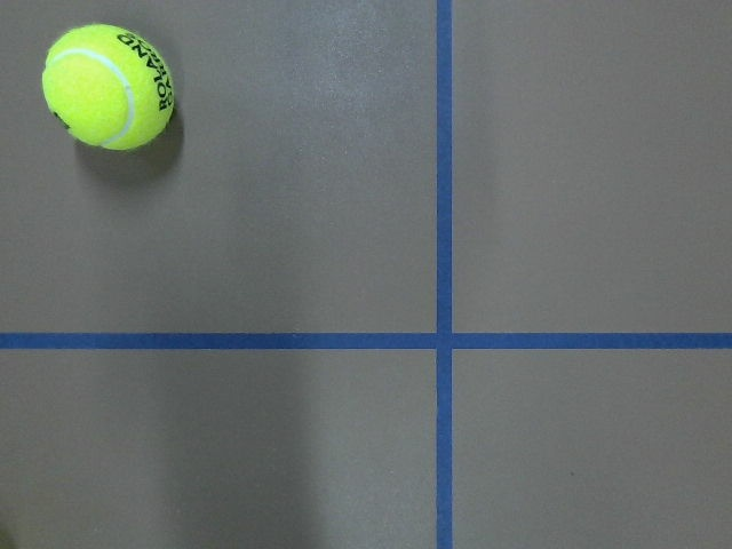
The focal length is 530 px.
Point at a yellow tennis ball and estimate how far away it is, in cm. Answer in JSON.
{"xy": [108, 82], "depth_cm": 27.8}
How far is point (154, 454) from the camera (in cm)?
33.0
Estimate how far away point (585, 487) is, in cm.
33.7
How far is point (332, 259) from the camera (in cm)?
34.0
